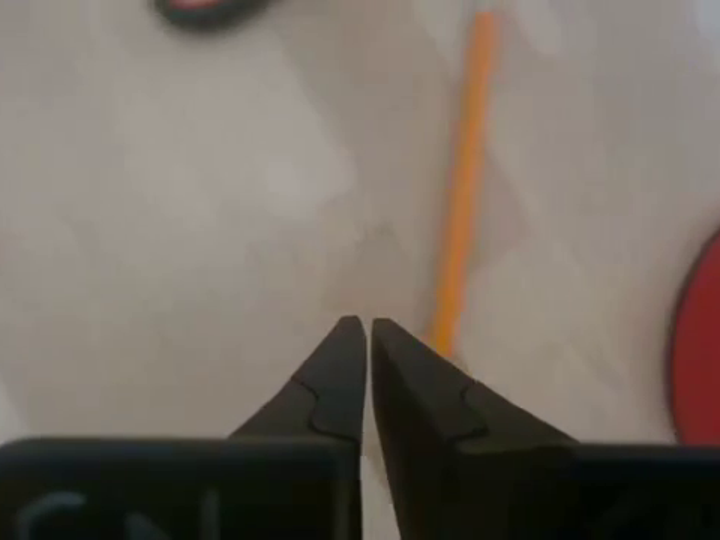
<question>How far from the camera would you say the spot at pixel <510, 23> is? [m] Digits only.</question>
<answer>0.182</answer>
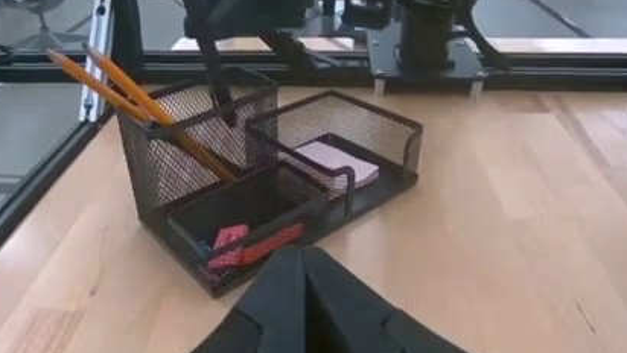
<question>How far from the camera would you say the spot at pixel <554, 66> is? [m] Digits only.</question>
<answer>0.622</answer>
